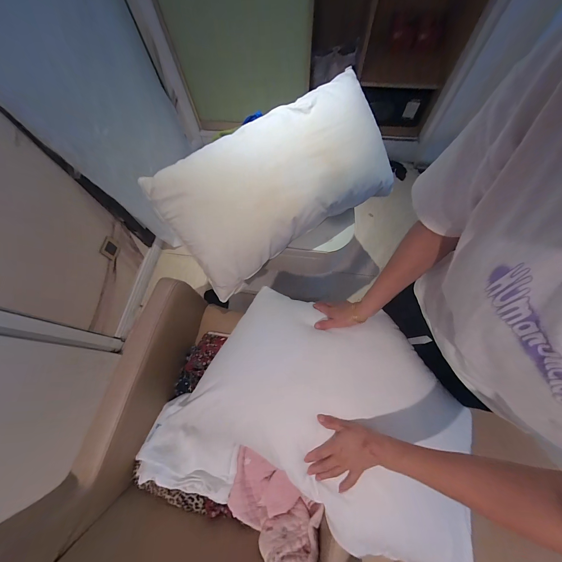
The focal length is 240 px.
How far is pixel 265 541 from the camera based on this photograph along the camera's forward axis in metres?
0.518

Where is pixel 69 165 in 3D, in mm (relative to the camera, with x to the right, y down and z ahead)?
(-754, -413, 865)

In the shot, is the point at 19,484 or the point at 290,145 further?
the point at 19,484

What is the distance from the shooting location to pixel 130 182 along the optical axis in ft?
3.600

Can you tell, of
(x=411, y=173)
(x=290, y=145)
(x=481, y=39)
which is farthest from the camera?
(x=411, y=173)

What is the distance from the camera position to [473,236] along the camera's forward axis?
0.260m

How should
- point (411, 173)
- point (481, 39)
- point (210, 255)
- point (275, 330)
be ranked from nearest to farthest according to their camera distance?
point (275, 330), point (210, 255), point (481, 39), point (411, 173)

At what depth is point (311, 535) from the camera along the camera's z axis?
51.4cm

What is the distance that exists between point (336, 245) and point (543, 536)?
2.265 feet

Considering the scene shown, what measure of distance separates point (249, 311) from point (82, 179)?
85.6 cm

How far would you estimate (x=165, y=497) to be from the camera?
0.584m

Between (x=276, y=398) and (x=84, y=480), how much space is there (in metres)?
0.424

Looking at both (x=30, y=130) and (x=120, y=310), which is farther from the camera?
(x=120, y=310)

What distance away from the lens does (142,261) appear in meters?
1.331

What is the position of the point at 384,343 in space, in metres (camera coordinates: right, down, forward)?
(0.224, 0.135, 0.522)

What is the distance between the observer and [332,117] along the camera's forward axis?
67.7 cm

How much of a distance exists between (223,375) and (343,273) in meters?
0.940

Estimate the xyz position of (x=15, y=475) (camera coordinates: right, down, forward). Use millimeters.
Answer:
(-969, 709, 883)

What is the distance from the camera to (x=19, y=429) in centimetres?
88.0

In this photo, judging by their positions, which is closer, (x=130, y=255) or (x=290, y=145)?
(x=290, y=145)

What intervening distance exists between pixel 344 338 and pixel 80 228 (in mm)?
1078

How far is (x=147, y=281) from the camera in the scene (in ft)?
4.506

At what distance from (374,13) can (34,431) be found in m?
2.302
